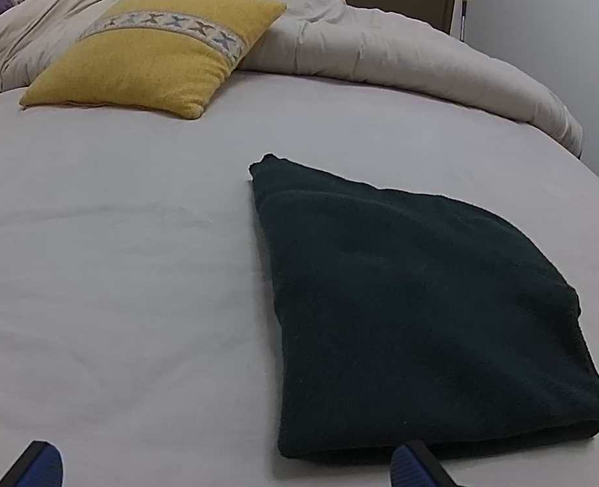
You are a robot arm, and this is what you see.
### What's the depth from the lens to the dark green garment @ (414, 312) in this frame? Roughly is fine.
I'd estimate 9 in.

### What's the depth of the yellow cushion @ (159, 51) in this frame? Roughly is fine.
I'd estimate 23 in.

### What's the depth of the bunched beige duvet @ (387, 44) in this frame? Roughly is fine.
I'd estimate 32 in.

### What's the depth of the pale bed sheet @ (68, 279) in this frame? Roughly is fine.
I'd estimate 10 in.

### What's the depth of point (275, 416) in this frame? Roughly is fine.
I'd estimate 8 in.

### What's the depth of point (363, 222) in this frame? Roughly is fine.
I'd estimate 12 in.

